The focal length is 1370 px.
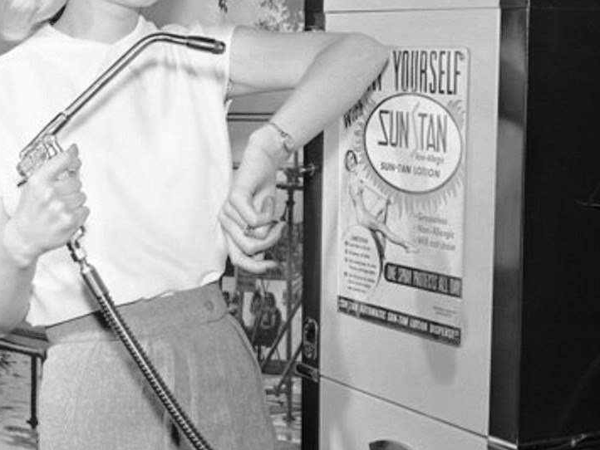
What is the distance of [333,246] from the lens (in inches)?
85.0

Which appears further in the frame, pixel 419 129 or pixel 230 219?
pixel 419 129

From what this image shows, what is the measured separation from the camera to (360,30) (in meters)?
2.05

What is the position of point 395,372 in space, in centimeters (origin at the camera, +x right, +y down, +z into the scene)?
(14, 22, 205)

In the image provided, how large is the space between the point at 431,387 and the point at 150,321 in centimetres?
43

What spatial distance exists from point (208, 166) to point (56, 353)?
33 centimetres

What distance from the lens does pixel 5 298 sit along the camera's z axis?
1724 millimetres

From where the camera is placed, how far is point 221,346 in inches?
73.8

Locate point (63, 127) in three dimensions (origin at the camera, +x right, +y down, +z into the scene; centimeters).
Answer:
(-31, -13, 178)

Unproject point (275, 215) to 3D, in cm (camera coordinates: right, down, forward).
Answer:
(-5, -2, 275)

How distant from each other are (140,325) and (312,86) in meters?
0.39

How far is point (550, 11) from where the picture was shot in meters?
1.77

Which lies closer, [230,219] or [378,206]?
[230,219]

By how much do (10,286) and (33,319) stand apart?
167 mm

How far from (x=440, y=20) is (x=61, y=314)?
66 centimetres

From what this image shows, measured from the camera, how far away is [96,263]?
1.80 m

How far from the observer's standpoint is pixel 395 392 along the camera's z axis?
205 centimetres

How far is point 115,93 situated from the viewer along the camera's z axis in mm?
1840

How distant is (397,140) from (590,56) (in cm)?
33

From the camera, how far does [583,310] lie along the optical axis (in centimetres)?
185
